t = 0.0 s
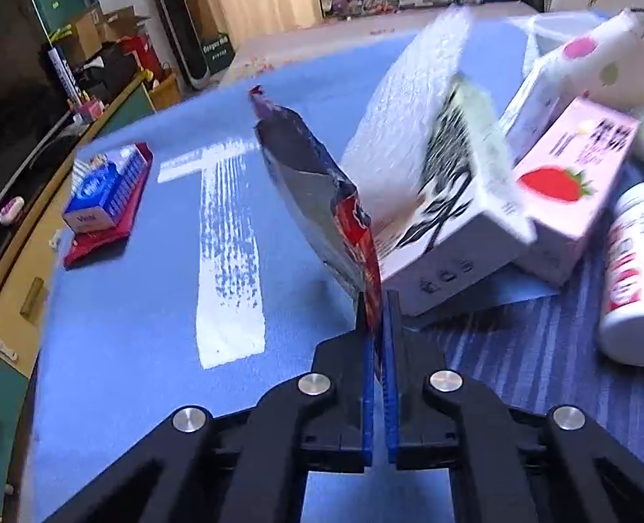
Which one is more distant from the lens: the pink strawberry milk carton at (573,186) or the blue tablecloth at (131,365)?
the blue tablecloth
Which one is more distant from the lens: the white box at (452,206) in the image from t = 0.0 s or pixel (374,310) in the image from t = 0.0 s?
the white box at (452,206) in the image from t = 0.0 s
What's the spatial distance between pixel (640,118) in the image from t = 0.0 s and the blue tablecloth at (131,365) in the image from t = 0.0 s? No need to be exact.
0.35 m
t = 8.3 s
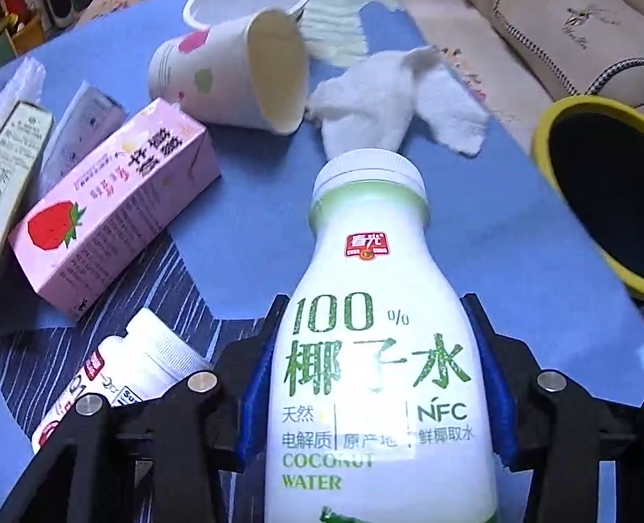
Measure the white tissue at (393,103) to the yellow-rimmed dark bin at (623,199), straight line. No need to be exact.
0.36 m
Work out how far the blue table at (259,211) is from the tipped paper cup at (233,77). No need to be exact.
0.07 m
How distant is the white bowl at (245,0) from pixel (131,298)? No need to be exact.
0.23 m
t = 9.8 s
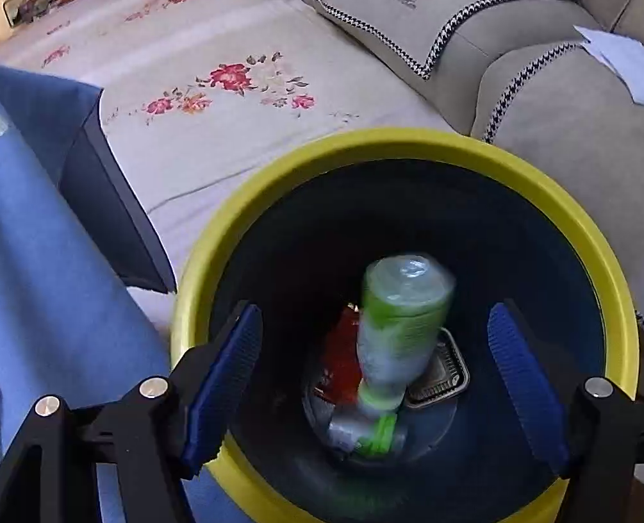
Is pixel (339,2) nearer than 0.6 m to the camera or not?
no
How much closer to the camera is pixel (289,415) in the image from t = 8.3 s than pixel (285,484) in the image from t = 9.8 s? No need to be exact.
0.10 m
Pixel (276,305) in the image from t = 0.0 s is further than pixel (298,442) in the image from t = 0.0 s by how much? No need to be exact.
0.14 m
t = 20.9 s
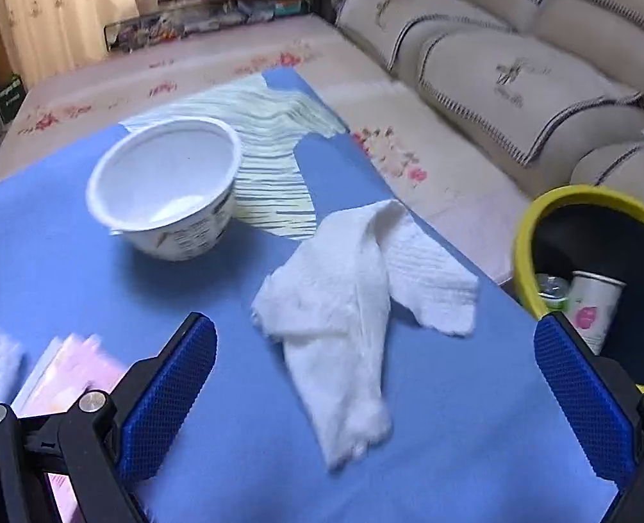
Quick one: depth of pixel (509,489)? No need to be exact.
0.14 m
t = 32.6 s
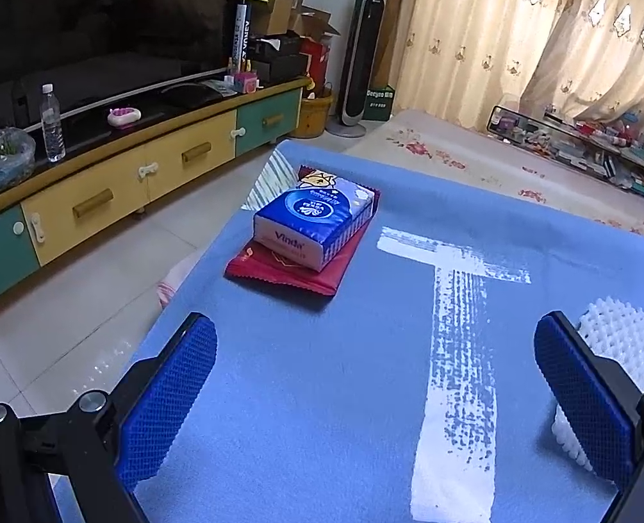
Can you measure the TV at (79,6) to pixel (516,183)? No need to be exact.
1.96 m
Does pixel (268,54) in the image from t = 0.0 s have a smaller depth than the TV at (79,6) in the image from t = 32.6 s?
no
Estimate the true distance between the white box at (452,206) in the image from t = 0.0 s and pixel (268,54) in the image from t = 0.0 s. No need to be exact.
2.15 m
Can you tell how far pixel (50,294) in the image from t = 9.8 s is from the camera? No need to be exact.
0.17 m
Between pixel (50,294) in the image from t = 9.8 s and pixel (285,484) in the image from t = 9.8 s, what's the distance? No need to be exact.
0.15 m
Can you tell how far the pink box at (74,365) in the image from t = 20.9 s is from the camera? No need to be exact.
0.15 m
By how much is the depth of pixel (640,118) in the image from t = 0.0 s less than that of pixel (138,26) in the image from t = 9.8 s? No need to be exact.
0.98 m
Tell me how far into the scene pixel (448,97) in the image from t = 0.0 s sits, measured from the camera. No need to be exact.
0.18 m
